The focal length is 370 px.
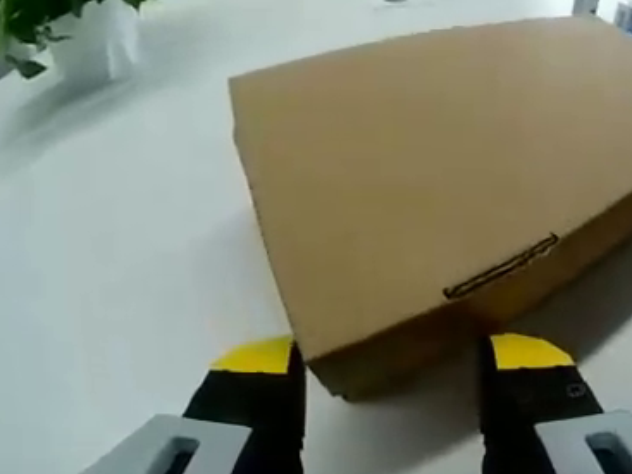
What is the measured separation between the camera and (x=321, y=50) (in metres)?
0.385

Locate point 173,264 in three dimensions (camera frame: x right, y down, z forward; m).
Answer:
(-0.095, 0.021, 0.228)

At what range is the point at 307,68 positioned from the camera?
6.58 inches

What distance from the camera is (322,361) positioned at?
89 mm

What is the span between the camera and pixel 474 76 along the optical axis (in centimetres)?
14.3

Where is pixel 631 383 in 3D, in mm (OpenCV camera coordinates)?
(154, 87, 125)

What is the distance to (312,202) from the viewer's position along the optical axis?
0.374 feet

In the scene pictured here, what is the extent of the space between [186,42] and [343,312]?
549mm

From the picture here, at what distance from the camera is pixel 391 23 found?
16.34 inches

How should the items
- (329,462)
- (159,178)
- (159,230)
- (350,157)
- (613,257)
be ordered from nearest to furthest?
(350,157)
(329,462)
(613,257)
(159,230)
(159,178)

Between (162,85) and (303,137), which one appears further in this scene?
(162,85)

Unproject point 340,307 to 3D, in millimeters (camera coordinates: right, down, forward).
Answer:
(6, 18, 92)

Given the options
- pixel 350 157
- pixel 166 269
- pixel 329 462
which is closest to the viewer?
pixel 350 157

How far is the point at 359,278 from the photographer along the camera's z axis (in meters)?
0.096

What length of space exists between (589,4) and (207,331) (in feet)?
1.664

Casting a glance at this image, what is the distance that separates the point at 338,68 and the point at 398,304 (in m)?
0.123

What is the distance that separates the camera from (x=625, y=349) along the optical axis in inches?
5.36

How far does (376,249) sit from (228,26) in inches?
21.38

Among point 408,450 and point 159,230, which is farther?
point 159,230

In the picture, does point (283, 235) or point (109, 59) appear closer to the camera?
point (283, 235)

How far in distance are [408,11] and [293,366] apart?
51.5 cm

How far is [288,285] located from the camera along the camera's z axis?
0.099 m

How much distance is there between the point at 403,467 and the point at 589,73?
218 mm
